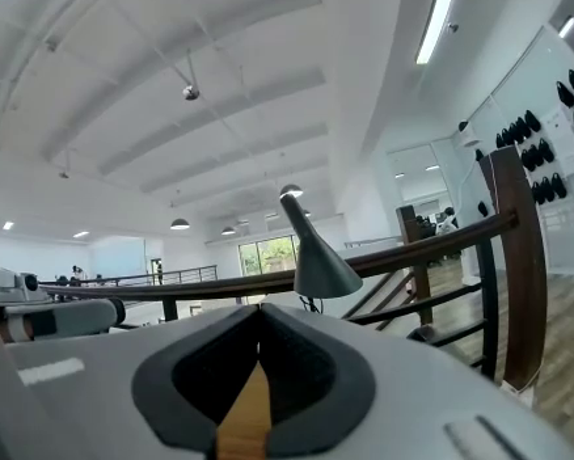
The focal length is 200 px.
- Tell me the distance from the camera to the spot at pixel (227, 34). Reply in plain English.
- The camera's distance to the spot at pixel (227, 34) comes out to 5.7 feet.
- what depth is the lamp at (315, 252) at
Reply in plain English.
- The camera's distance to the lamp at (315, 252) comes out to 1.5 feet.
